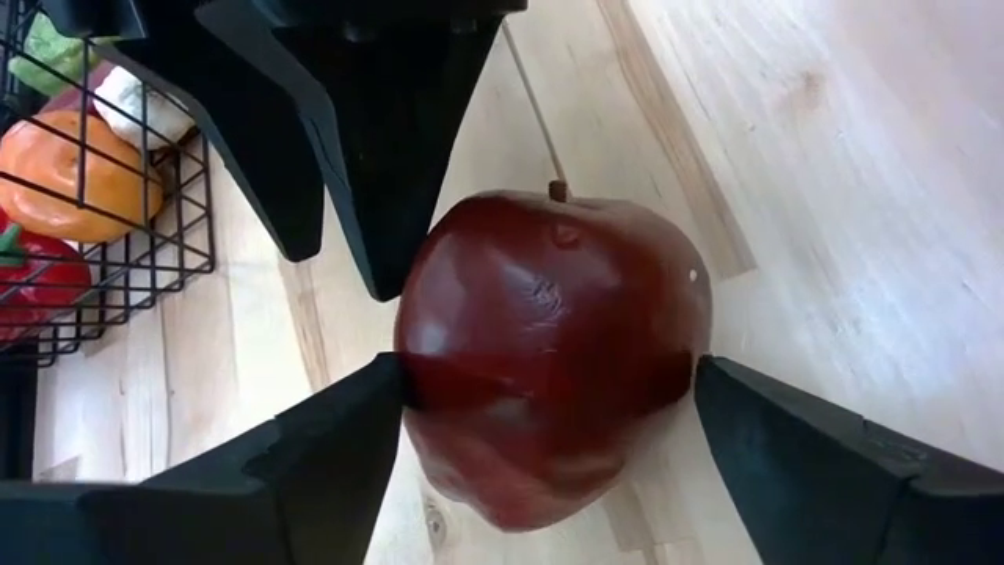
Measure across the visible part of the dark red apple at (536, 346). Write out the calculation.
Real size ≈ 6.0 cm
Edge pixels: (409, 274), (657, 416)
Size in pixels = √((657 − 409)² + (416 − 274)²) = 286 px
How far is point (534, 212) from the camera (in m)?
0.102
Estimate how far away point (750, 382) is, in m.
0.089
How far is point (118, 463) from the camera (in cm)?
26.5
